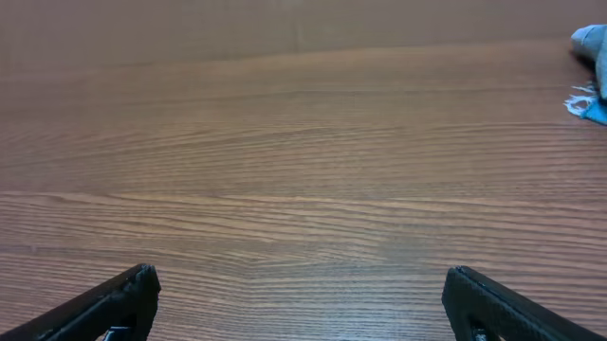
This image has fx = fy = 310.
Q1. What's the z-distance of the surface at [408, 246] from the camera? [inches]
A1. It's 10.3 in away.

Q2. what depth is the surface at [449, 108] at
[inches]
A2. 15.8 in or so.

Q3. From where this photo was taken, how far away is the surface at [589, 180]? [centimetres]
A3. Maybe 28.9 cm.

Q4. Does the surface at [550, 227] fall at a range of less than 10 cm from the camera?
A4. no

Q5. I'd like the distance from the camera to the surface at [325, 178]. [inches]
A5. Its depth is about 13.1 in.

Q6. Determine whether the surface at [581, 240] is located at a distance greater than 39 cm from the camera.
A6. no

